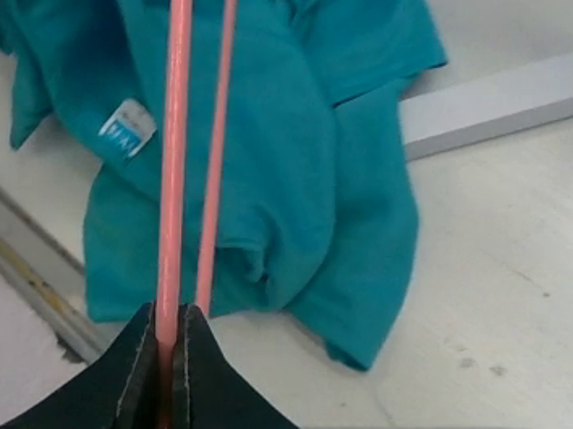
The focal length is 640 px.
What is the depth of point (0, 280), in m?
0.432
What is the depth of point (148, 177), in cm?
37.8
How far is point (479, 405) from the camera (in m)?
0.327
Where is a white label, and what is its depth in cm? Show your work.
Location: (127, 128)
Edges: (116, 145), (145, 110)
Span in the image = √((145 - 116)² + (145 - 110)²) = 45 px
Real span ≈ 2.7 cm
Distance from the camera = focal length · real span / span in the image = 640 · 2.7 / 45 = 38.4 cm
